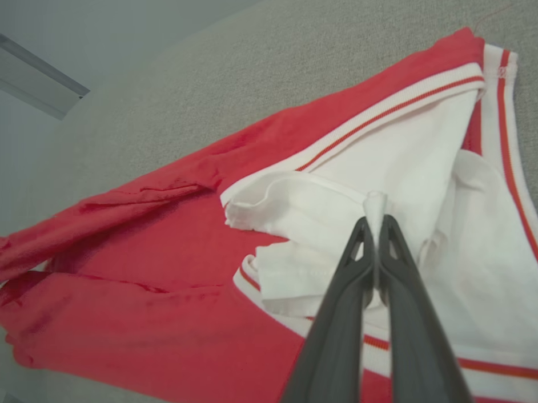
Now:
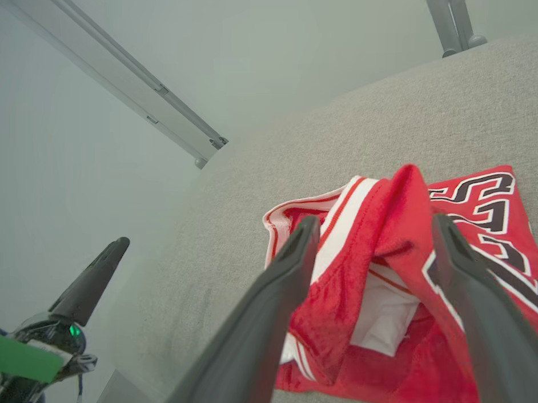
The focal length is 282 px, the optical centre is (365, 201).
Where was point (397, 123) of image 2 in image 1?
[228, 64]
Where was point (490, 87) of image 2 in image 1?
[320, 17]
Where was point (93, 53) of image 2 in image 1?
out of view
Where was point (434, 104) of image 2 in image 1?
[266, 40]
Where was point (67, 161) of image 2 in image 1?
out of view
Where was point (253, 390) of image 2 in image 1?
on the gripper
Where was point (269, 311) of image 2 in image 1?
on the gripper
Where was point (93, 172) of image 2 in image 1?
out of view
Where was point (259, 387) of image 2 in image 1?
on the gripper
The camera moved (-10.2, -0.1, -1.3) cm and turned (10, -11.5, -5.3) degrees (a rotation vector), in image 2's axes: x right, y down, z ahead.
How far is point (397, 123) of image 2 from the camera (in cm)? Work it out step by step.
Same point in image 1: (228, 64)
Lens distortion: small
With the camera's turn undone = (228, 64) rotated by (-10, 11.5, 5.3) degrees = (308, 119)
Disparity in x = 308 − 397 = -89 px
Pixels from centre = 308 − 365 = -57 px
Depth = (focal length × move right − pixels from centre × move ahead) ÷ disparity = (282 × (-10.2) − (-57) × (-1.3)) ÷ (-89) = (-2876.4 − 74.1) ÷ (-89) = -2950.5 ÷ (-89) = 33.2 cm
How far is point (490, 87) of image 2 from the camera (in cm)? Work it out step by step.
Same point in image 1: (320, 17)
Lens distortion: small
With the camera's turn undone = (320, 17) rotated by (-10, 11.5, 5.3) degrees = (392, 81)
Disparity in x = 392 − 490 = -98 px
Pixels from centre = 392 − 365 = 27 px
Depth = (focal length × move right − pixels from centre × move ahead) ÷ disparity = (282 × (-10.2) − 27 × (-1.3)) ÷ (-98) = (-2876.4 − (-35.1)) ÷ (-98) = -2841.3 ÷ (-98) = 29.0 cm
